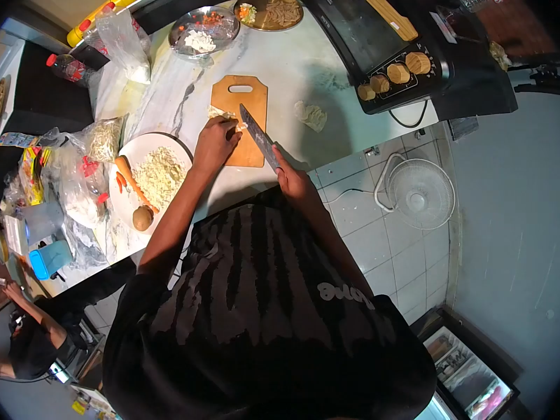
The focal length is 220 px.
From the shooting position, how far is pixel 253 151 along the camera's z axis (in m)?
0.491

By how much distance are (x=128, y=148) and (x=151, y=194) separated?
0.153 metres

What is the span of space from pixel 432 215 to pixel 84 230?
1696 millimetres

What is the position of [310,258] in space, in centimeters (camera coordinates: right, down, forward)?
(4.5, 7.2, 31.3)

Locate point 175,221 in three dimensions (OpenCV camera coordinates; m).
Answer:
(-0.198, 0.020, 0.375)

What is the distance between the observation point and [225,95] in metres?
0.455

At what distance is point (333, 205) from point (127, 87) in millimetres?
1394

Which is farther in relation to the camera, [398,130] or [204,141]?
[398,130]

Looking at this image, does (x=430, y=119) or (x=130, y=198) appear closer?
(x=130, y=198)

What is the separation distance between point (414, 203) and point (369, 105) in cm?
96.8

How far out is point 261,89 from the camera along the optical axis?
0.465 m

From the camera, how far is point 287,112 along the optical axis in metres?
0.493

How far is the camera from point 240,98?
1.504 ft

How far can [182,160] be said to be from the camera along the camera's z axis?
470 millimetres

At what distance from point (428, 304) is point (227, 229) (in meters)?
2.633

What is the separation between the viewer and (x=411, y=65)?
0.255m

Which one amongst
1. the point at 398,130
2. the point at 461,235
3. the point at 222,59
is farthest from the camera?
the point at 461,235

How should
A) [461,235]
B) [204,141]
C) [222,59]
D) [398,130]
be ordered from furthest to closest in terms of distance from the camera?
[461,235]
[398,130]
[222,59]
[204,141]

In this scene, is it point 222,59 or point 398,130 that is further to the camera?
point 398,130

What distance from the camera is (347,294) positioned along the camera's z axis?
0.816ft

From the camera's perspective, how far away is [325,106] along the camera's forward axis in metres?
0.504

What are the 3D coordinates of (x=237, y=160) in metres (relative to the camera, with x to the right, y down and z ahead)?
(-0.100, -0.118, 0.495)

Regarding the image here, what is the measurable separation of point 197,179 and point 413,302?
2.441 meters
